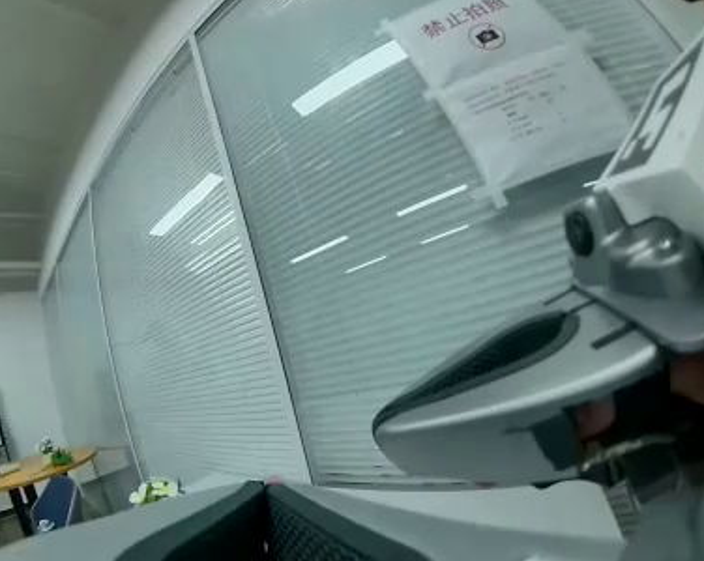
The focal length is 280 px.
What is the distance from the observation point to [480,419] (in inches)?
3.06

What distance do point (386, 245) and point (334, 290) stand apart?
5.68 inches

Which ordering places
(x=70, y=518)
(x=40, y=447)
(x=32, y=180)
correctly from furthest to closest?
(x=32, y=180)
(x=40, y=447)
(x=70, y=518)

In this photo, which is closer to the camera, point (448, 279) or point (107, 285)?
point (448, 279)

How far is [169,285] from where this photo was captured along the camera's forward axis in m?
0.857

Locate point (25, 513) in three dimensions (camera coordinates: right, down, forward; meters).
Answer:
(-2.025, 1.441, 0.606)

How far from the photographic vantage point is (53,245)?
163.4 centimetres

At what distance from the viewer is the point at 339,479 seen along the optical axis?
1.901 ft

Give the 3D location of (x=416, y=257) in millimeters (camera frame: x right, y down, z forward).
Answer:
(123, -45, 565)

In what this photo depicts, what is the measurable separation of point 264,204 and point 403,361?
50.1cm

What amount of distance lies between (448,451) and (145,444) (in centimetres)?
146.5

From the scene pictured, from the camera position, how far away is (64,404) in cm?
161.3

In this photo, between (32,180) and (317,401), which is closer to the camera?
(317,401)

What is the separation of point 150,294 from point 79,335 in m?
1.160

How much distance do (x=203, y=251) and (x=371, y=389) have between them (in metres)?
0.626

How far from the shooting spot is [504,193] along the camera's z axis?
0.493 m

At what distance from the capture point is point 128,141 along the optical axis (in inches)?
42.41

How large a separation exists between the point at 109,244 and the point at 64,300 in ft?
3.677

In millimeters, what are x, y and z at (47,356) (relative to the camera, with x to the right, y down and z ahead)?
(-3327, 686, 1899)

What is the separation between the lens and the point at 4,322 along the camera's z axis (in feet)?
5.194

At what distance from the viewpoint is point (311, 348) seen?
63.7cm

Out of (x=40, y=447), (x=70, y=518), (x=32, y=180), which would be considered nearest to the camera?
(x=70, y=518)
